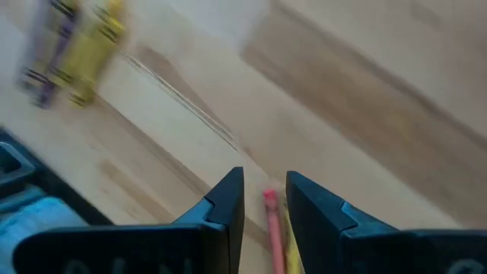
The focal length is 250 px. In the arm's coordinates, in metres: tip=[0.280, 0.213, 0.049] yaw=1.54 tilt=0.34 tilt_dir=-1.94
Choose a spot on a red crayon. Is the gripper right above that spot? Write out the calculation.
Red crayon: at (272, 221)
Going straight down, the gripper lands at: (291, 145)
Offset right in the picture ≈ -0.010 m
Offset up in the picture ≈ -0.054 m
Picture right, in the arm's axes = (cos(yaw), sin(yaw)) = (cos(1.54), sin(1.54)) = (0.031, 1.000)
Picture up, in the arm's axes = (-sin(yaw), cos(yaw)) = (-1.000, 0.031)
Move = offset right × picture right + offset up × picture up = -0.010 × (0.031, 1.000) + (-0.054) × (-1.000, 0.031) = (0.054, -0.012) m
New position = tip + move = (0.280, 0.213) + (0.054, -0.012) = (0.334, 0.201) m
Length of the move = √(0.054² + (-0.012)²) = 0.055 m
Lined up (within 0.02 m)? 0.055 ≥ 0.02, so no
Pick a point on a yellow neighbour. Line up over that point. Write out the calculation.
Yellow neighbour: at (286, 236)
Going straight down, the gripper lands at: (291, 145)
Offset right in the picture ≈ -0.001 m
Offset up in the picture ≈ -0.067 m
Picture right, in the arm's axes = (cos(yaw), sin(yaw)) = (cos(1.54), sin(1.54)) = (0.031, 1.000)
Picture up, in the arm's axes = (-sin(yaw), cos(yaw)) = (-1.000, 0.031)
Move = offset right × picture right + offset up × picture up = -0.001 × (0.031, 1.000) + (-0.067) × (-1.000, 0.031) = (0.067, -0.003) m
New position = tip + move = (0.280, 0.213) + (0.067, -0.003) = (0.347, 0.210) m
Length of the move = √(0.067² + (-0.003)²) = 0.067 m
Lined up to begin with (within 0.02 m)? 0.067 ≥ 0.02, so no
